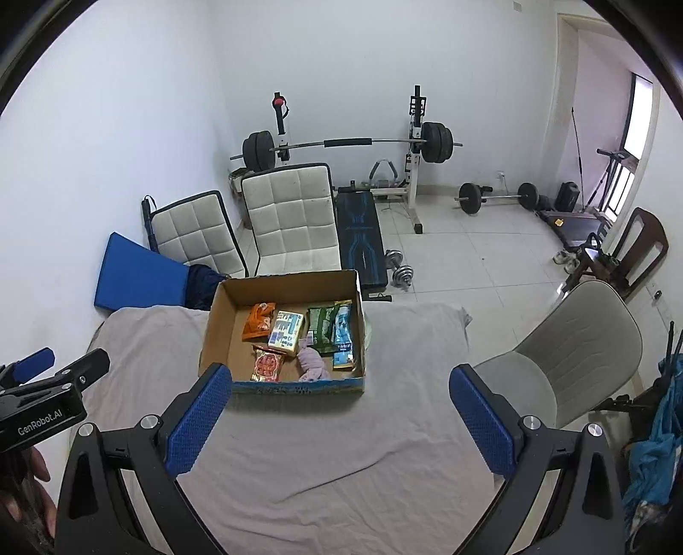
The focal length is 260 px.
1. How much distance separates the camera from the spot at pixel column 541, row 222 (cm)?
201.6 cm from the camera.
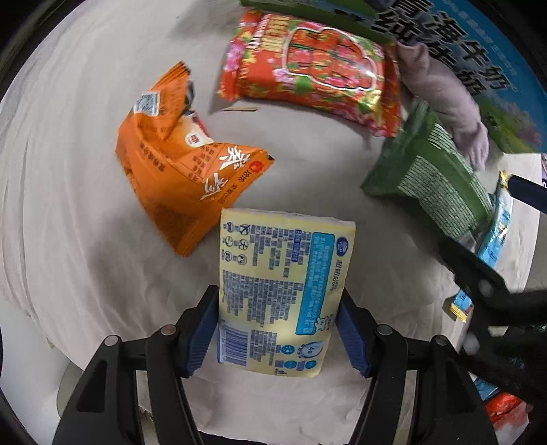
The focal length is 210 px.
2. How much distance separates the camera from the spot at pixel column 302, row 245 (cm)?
8.2 cm from the camera.
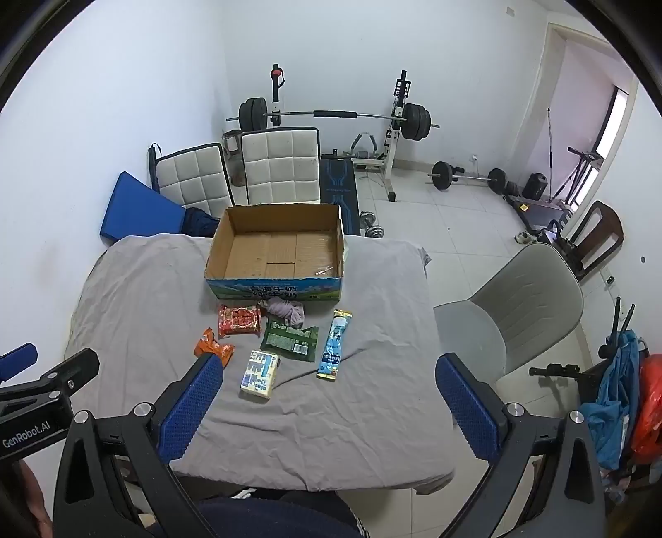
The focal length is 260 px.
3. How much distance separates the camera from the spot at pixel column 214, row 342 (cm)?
54.9 cm from the camera.
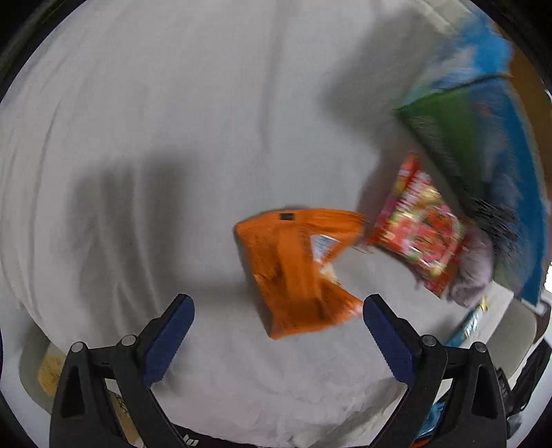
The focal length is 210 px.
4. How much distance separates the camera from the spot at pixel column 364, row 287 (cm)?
15.0 cm from the camera.
